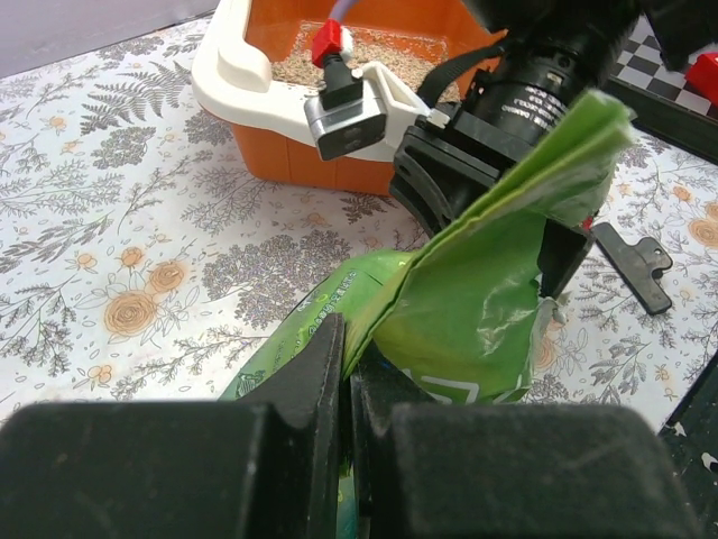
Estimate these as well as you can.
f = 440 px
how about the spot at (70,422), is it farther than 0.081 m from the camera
no
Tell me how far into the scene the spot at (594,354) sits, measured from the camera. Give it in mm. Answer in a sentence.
The distance from the camera to the spot at (594,354) is 364 mm.
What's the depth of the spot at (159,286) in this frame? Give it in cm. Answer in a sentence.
The range from the camera to the spot at (159,286) is 36.6 cm.
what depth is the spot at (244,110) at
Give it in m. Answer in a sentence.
The range from the camera to the spot at (244,110) is 0.323 m.
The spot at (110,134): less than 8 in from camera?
no
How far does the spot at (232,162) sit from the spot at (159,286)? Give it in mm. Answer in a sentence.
The segment joining the spot at (159,286) and the spot at (232,162) has a length of 156 mm.
